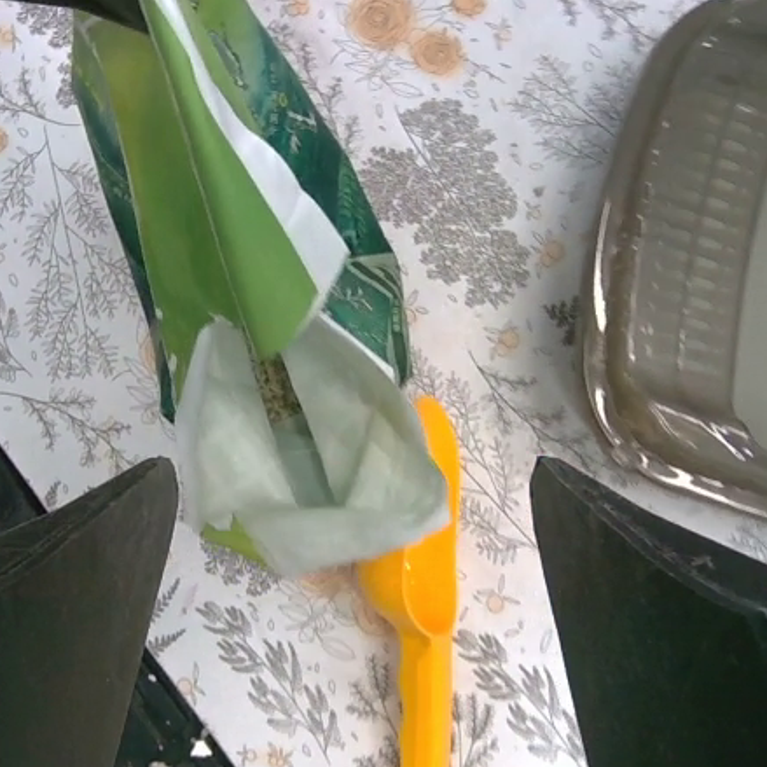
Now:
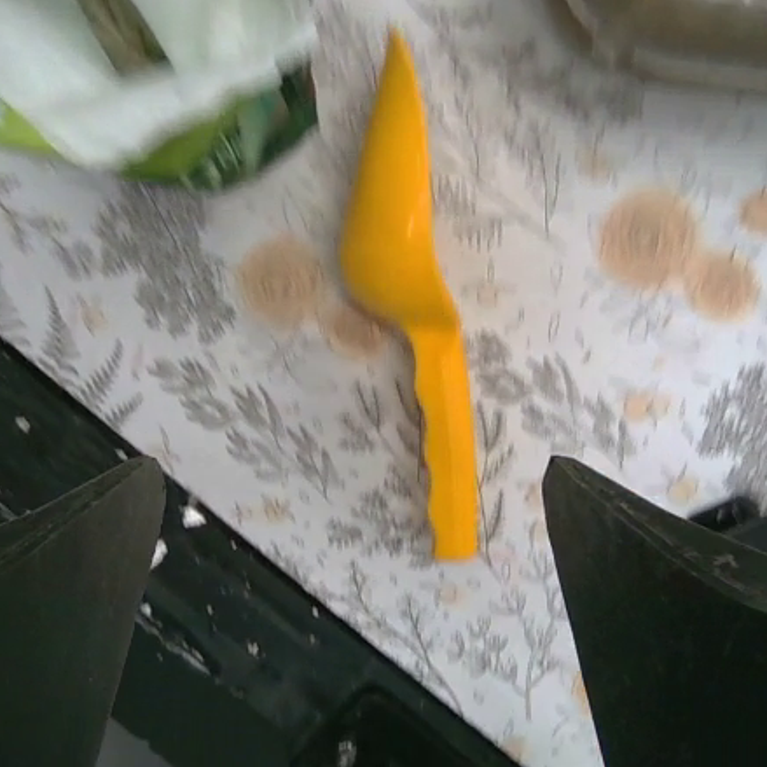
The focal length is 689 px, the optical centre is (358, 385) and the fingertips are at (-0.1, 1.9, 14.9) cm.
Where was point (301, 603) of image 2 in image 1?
out of view
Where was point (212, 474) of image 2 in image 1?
[229, 713]
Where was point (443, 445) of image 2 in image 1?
[411, 736]
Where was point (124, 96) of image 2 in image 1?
[305, 516]
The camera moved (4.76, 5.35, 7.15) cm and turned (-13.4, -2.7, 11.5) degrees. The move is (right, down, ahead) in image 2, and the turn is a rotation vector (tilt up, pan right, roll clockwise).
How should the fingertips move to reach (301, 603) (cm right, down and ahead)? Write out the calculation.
In image 1: out of view, so can't triangulate
Estimated depth ≈ 35.0 cm
Right of the camera = (x − centre x) × depth ÷ focal length = (301 − 358) × 35.0 ÷ 689 = -2.9 cm
Down from the camera = (y − centre y) × depth ÷ focal length = (603 − 385) × 35.0 ÷ 689 = 11.1 cm
Offset = (right, down, depth) − fingertips = (-2.9, 11.1, 35.0) − (-0.1, 1.9, 14.9) = (-2.8, 9.2, 20.1) cm
Between the fingers? no
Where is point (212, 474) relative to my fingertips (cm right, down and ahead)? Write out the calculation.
In image 1: (229, 713)
Lens distortion: small
Corrected for the turn = (229, 713) rotated by (13.4, 2.7, -11.5) degrees = (318, 546)
Shift in x = 318 − 212 = 106 px
Pixels from centre = 318 − 358 = -40 px
Depth = (focal length × move right − pixels from centre × move ahead) ÷ shift = (689 × 4.76 − (-40) × 7.15) ÷ 106 = (3279.64 − (-286)) ÷ 106 = 3565.64 ÷ 106 = 33.6 cm
Right of the camera = (x − centre x) × depth ÷ focal length = (212 − 358) × 33.6 ÷ 689 = -7.1 cm
Down from the camera = (y − centre y) × depth ÷ focal length = (474 − 385) × 33.6 ÷ 689 = 4.3 cm
Offset = (right, down, depth) − fingertips = (-7.1, 4.3, 33.6) − (-0.1, 1.9, 14.9) = (-7.0, 2.4, 18.7) cm
Between the fingers? no
